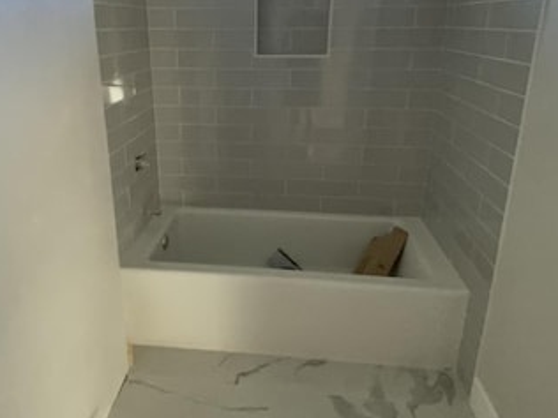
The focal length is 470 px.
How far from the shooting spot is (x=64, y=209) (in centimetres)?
137

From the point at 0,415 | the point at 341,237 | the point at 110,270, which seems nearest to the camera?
the point at 0,415

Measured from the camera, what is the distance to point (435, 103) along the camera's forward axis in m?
2.46

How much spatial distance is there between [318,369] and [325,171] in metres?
1.04

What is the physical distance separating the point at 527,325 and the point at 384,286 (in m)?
0.58

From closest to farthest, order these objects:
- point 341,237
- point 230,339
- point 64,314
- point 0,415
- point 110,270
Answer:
point 0,415
point 64,314
point 110,270
point 230,339
point 341,237

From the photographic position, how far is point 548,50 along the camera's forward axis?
4.70 feet

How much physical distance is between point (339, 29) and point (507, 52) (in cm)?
91

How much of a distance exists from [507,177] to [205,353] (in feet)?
4.76

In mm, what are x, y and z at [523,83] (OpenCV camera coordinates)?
(782, -417, 1576)

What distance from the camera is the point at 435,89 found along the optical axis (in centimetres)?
244

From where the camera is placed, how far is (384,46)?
239 centimetres

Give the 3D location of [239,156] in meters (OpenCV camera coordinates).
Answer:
(-0.24, -0.31, 2.63)

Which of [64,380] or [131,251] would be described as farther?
[131,251]

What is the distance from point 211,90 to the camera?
2474mm

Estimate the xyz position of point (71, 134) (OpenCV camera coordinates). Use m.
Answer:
(-0.65, -0.23, 1.39)

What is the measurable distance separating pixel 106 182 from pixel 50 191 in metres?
0.46

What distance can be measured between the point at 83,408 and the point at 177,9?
72.8 inches

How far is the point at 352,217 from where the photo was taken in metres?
2.62

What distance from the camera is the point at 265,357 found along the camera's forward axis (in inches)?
86.6

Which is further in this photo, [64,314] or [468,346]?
[468,346]

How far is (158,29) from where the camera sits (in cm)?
233

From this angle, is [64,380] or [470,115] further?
[470,115]
